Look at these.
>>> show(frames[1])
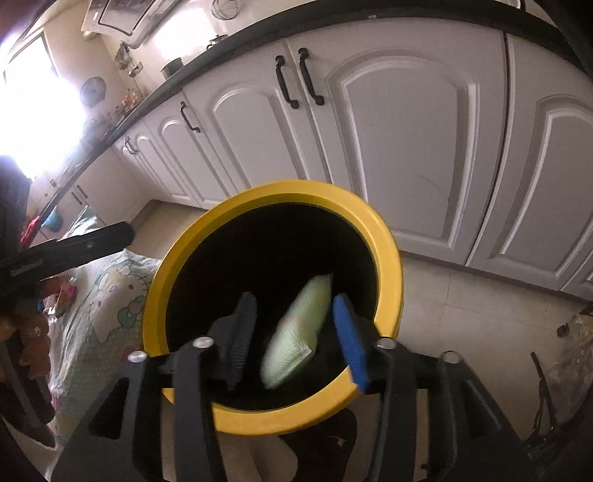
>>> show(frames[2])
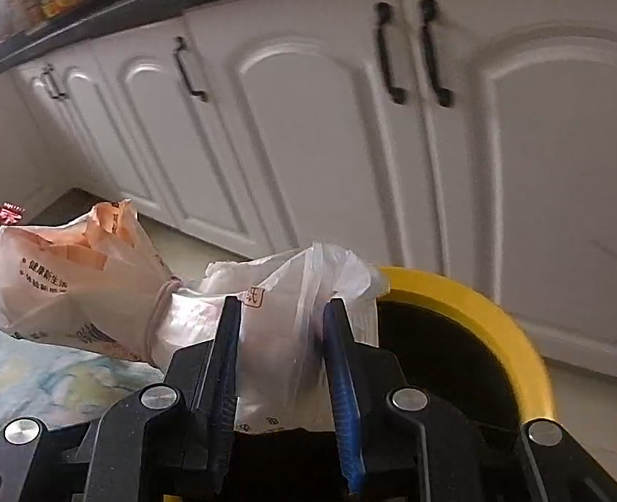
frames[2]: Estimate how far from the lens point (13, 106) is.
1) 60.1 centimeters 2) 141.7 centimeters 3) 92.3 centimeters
2

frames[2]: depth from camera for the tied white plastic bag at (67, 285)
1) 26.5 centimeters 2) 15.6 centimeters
2

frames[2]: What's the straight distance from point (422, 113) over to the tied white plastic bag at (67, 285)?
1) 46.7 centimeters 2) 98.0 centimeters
1

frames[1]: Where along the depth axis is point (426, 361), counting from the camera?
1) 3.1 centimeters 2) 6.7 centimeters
2

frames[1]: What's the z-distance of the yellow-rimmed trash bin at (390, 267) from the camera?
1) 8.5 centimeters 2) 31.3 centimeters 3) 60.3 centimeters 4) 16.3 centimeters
4

